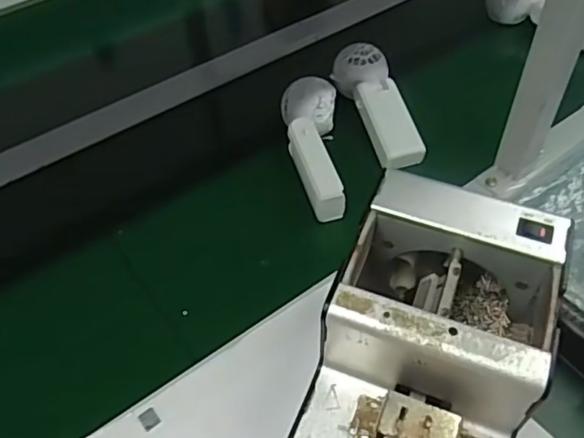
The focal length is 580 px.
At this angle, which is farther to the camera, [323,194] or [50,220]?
[50,220]

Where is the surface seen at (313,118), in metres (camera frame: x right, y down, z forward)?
(0.022, -0.104, 0.598)

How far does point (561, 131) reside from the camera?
0.622 m

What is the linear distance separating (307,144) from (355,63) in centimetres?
13.9

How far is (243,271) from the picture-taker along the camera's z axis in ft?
1.745

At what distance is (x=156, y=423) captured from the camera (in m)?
0.431

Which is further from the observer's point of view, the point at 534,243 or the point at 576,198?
the point at 576,198

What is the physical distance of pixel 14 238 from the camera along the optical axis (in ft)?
2.120

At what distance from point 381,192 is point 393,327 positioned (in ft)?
0.318

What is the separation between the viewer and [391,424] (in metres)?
0.325

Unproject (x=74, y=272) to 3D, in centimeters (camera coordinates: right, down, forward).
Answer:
(-25.8, 6.3, 68.9)

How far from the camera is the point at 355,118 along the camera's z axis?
646 mm

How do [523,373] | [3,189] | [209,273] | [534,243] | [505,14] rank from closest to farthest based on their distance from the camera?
[523,373] < [534,243] < [209,273] < [3,189] < [505,14]

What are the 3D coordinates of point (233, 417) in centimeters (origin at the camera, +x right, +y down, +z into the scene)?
(-4.4, 14.7, 43.1)

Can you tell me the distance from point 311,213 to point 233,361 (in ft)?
0.570

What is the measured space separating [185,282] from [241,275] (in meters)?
0.050

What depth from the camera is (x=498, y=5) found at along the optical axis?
77.1 centimetres

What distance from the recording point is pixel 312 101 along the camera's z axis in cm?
59.6

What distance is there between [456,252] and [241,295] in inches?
8.75

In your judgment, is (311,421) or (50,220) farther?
(50,220)

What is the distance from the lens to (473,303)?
407 mm

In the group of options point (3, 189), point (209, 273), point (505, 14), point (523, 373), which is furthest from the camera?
point (505, 14)

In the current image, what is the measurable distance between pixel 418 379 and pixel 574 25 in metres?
0.300
